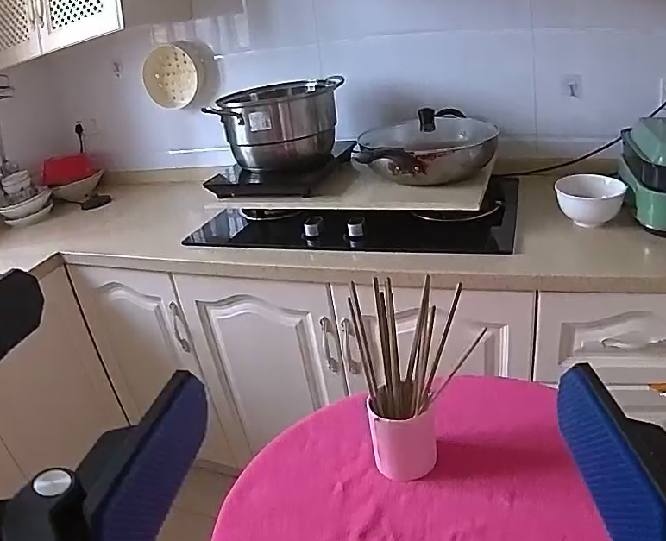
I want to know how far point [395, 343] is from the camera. 662 mm
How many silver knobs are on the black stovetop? Two knobs.
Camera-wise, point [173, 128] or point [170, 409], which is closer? point [170, 409]
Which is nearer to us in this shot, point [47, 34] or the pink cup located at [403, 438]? the pink cup located at [403, 438]
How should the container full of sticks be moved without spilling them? Keep it upright and grip its sides.
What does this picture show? A kitchen with pots on the counter by a stove, and in front of it a round pink-covered surface holding a cup of chopsticks, with gripper jaws at the edges.
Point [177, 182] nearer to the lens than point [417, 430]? no
